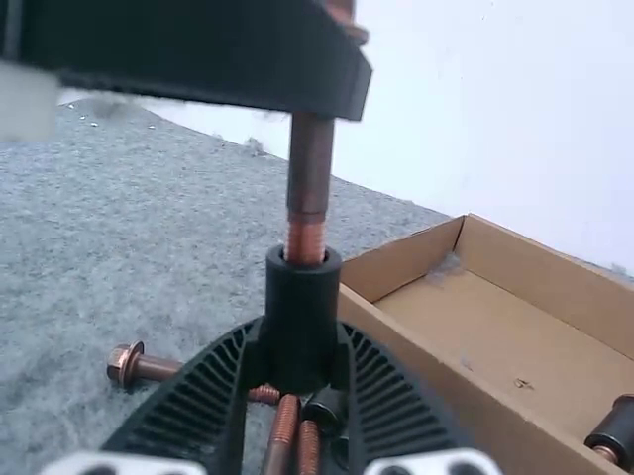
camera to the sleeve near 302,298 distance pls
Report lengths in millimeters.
Roughly 106 mm from the viewpoint.

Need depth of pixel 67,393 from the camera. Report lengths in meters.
Estimated at 0.192 m.

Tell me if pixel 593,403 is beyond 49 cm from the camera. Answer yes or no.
No.

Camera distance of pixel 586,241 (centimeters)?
That's 41.4 cm.

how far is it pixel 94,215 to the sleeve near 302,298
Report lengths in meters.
About 0.292 m, straight-line.

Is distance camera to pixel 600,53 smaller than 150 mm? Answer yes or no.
No.

